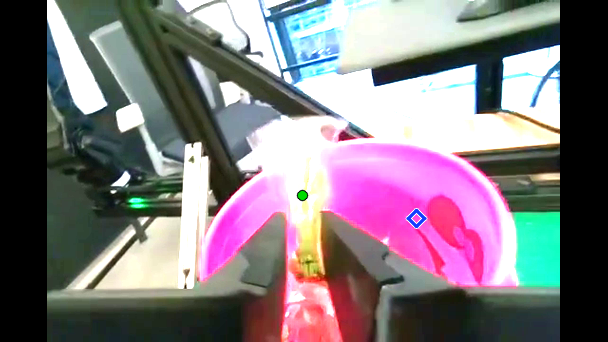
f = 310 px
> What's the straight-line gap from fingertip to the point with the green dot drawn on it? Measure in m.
0.010 m.
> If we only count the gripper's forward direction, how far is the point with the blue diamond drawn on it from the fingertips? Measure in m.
0.081 m.
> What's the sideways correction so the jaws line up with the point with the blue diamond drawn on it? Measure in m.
Right: 0.079 m.
